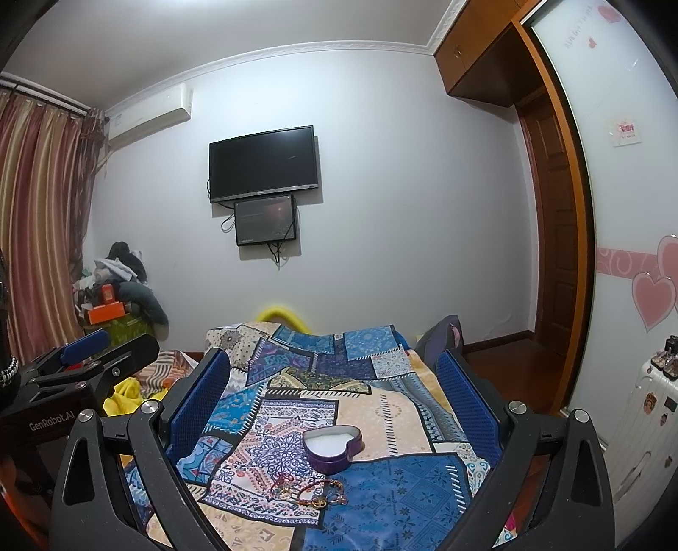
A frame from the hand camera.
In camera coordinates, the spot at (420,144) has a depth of one hundred fifty-seven centimetres.
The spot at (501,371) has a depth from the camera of one hundred forty-six centimetres.
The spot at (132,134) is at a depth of one hundred forty-five centimetres.
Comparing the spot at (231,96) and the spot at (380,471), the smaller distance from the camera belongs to the spot at (380,471).
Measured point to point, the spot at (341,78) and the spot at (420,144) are seventy-six centimetres apart.
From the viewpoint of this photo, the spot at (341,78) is one hundred fifty centimetres away.
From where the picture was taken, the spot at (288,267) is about one hundred sixty-eight centimetres away.
